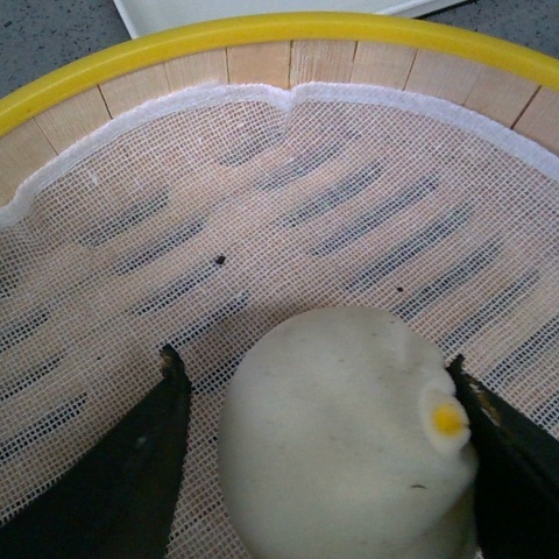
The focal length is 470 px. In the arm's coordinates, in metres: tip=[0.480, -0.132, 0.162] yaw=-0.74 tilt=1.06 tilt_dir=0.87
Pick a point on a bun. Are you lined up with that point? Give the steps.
Bun: pixel (346, 441)
Spot straight below the gripper: (309, 384)
Gap right in the picture ≈ 0.005 m
Gap up in the picture ≈ -0.017 m
Picture right, in the arm's axes = (cos(yaw), sin(yaw)) = (cos(-0.74), sin(-0.74)) = (0.738, -0.674)
Picture up, in the arm's axes = (-sin(yaw), cos(yaw)) = (0.674, 0.738)
Move = gap right · picture right + gap up · picture up = 0.005 · (0.738, -0.674) + (-0.017) · (0.674, 0.738) = (-0.008, -0.016) m
Goal = tip + move = (0.480, -0.132) + (-0.008, -0.016) = (0.472, -0.148) m
Length of the move = √((-0.008)² + (-0.016)²) = 0.018 m
Lined up (within 0.02 m)? 0.018 < 0.02, so yes
